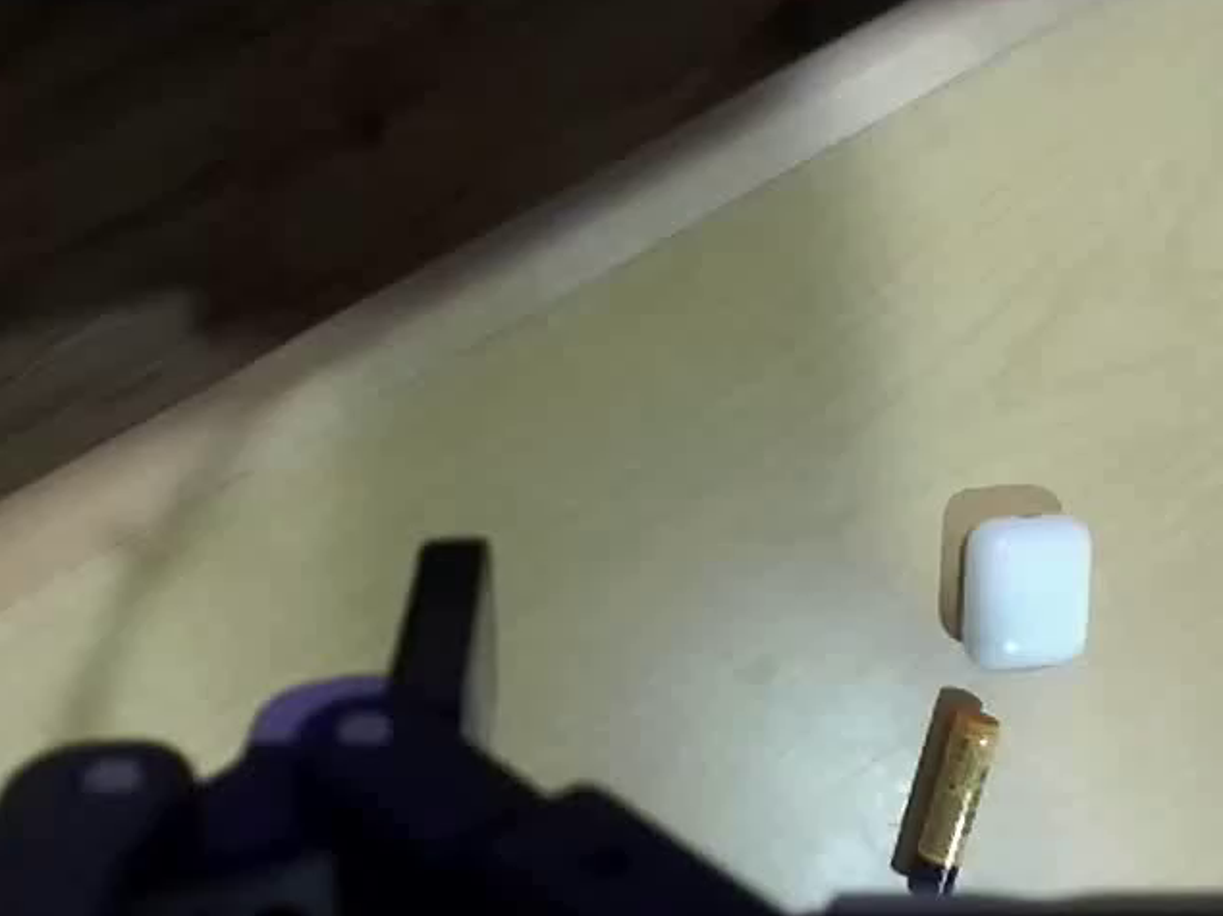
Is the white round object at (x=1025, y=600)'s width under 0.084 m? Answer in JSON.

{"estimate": true}

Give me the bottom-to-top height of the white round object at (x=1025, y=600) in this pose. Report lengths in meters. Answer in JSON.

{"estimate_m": 0.020}

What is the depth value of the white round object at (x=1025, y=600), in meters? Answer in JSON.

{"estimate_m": 0.477}

